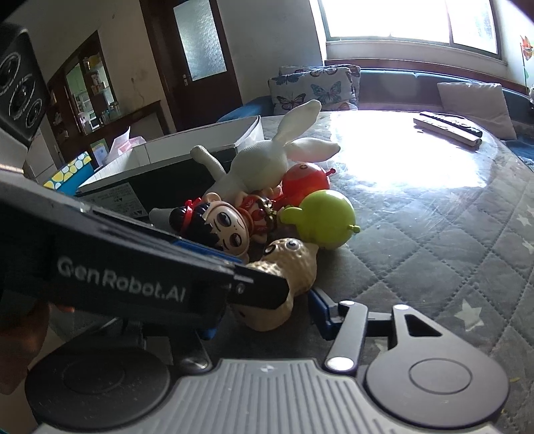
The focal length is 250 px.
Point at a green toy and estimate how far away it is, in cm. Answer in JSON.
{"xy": [325, 219], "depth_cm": 17.9}
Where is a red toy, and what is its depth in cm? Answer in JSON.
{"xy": [304, 178], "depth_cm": 22.9}
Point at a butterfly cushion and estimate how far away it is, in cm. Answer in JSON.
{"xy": [329, 85], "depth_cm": 141.6}
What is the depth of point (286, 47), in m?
1.619
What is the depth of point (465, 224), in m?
0.191
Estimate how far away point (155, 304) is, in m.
0.063
